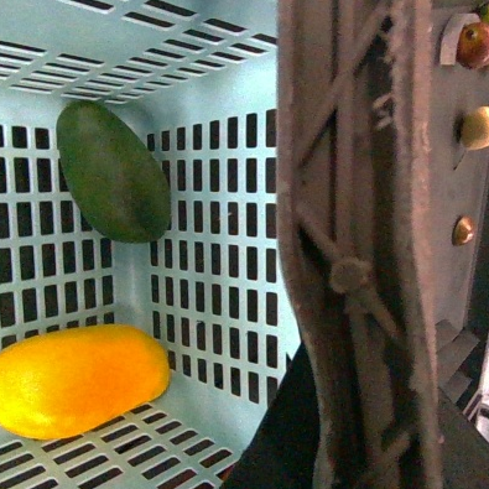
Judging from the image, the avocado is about 9.8 centimetres long.
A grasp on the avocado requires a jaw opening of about 5.6 centimetres.
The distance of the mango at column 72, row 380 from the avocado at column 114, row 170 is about 13.1 centimetres.
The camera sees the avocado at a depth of 30.4 centimetres.
